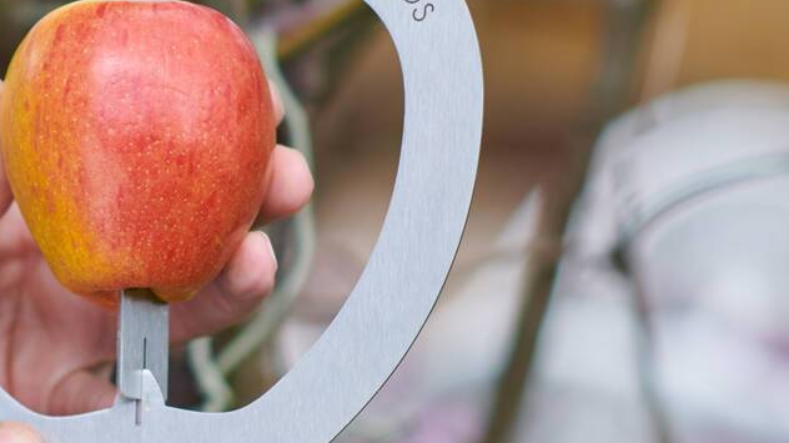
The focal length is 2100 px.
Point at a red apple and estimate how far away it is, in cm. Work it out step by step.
Location: (137, 142)
Opposite edges: (127, 0), (160, 298)
Apparent size = √((160 - 127)² + (298 - 0)²) = 300 px
Physical size ≈ 7.2 cm
Distance from the camera = focal length × physical size / apparent size = 2100 × 7.2 / 300 = 50.4 cm
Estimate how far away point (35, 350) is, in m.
0.627
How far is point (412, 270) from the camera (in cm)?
49.2
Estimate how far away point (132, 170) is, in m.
0.501
